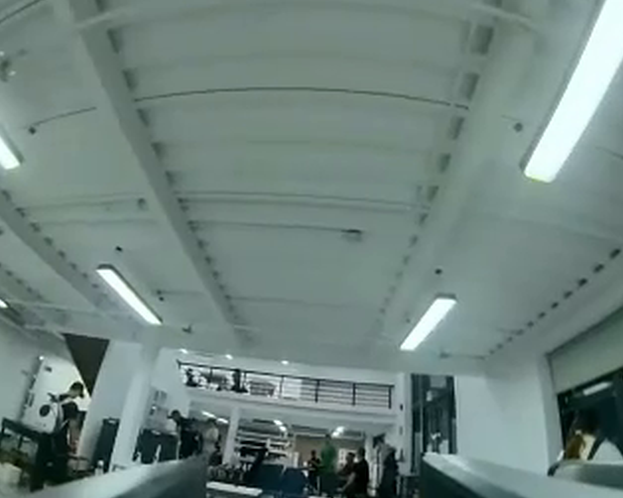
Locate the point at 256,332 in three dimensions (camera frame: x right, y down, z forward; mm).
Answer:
(-756, 1132, 3936)

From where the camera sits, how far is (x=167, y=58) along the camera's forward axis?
4.531 feet

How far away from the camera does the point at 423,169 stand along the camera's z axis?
5.863 feet

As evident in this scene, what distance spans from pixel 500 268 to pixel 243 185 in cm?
222.1

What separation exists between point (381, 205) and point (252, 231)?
1005 mm

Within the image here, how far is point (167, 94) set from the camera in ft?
5.023

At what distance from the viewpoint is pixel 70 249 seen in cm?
271.9

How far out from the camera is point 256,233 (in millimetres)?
2384

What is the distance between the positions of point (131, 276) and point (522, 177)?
3680 millimetres

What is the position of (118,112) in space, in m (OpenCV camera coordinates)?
(-0.999, -0.763, 1.405)

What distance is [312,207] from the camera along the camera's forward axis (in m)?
2.129

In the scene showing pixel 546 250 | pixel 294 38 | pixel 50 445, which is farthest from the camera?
pixel 50 445

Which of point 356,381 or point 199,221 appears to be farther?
point 356,381

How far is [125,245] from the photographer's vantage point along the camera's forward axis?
8.592 ft

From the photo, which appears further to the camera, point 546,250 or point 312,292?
point 312,292

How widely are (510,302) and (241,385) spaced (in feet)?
12.473

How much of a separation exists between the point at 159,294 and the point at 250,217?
6.270 ft

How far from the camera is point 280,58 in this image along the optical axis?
54.52 inches

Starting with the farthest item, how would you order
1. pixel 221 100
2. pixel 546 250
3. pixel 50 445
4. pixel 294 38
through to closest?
pixel 50 445
pixel 546 250
pixel 221 100
pixel 294 38

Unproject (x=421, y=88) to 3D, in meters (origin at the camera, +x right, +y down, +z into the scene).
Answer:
(0.541, -0.822, 1.424)

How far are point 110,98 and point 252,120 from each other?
75.9 cm

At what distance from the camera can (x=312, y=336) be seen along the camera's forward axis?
3.898 metres

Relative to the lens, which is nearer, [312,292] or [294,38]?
[294,38]
